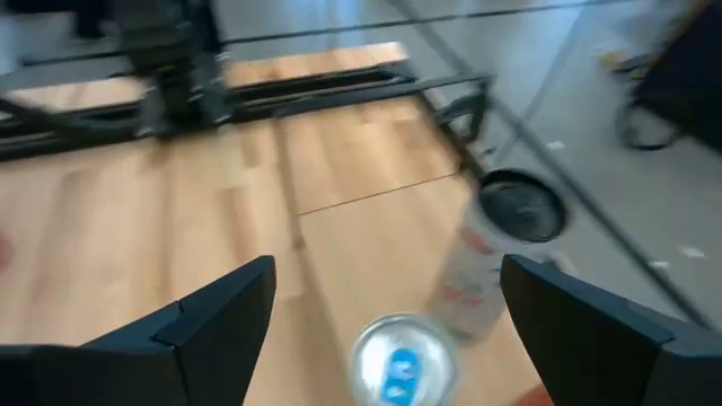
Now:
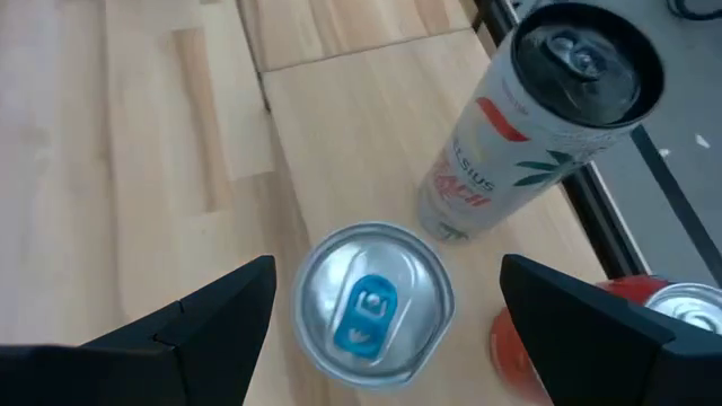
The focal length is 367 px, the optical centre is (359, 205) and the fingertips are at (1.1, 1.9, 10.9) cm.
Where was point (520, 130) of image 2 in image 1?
[491, 246]
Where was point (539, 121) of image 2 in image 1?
[501, 240]
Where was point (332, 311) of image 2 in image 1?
[375, 376]
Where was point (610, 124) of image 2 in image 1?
[543, 239]
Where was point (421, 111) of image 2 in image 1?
[422, 237]
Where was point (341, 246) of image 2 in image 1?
[377, 334]
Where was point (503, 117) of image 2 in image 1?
[479, 239]
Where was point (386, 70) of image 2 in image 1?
[394, 208]
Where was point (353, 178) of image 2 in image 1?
[373, 295]
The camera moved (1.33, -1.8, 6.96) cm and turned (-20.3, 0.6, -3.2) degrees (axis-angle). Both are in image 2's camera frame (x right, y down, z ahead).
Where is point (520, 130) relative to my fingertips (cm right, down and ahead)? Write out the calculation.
Match in image 1: (491, 246)
Lens distortion: small
Without the rotation = (491, 246) rotated by (20.3, -0.6, 3.2) degrees = (490, 122)
Shift in x = 490 - 520 = -30 px
Pixels from centre = 490 - 359 = 131 px
Depth = (focal length · move right - pixels from centre · move ahead) / shift = (367 · 1.33 - 131 · 6.96) / (-30) = (488.11 - 911.76) / (-30) = -423.65 / (-30) = 14.1 cm
Right of the camera = (x - centre x) · depth / focal length = (520 - 359) · 14.1 / 367 = 6.2 cm
Down from the camera = (y - centre y) · depth / focal length = (130 - 205) · 14.1 / 367 = -2.9 cm
From the fingertips = (right, down, depth) - fingertips = (6.2, -2.9, 14.1) - (1.1, 1.9, 10.9) = (5.1, -4.8, 3.2) cm
Between the fingers? no
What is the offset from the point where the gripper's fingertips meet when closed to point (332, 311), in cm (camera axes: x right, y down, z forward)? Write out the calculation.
Match in image 1: (375, 376)
Lens distortion: small
Without the rotation = (375, 376) rotated by (20.3, -0.6, 3.2) degrees = (365, 236)
Shift in y = 236 - 311 = -75 px
Pixels from centre = 236 - 205 = 31 px
Depth = (focal length · move down - pixels from centre · move ahead) / shift = (367 · (-1.8) - 31 · 6.96) / (-75) = (-660.6 - 215.76) / (-75) = -876.36 / (-75) = 11.7 cm
Right of the camera = (x - centre x) · depth / focal length = (332 - 359) · 11.7 / 367 = -0.9 cm
Down from the camera = (y - centre y) · depth / focal length = (311 - 205) · 11.7 / 367 = 3.4 cm
From the fingertips = (right, down, depth) - fingertips = (-0.9, 3.4, 11.7) - (1.1, 1.9, 10.9) = (-2.0, 1.5, 0.8) cm
Between the fingers? maybe
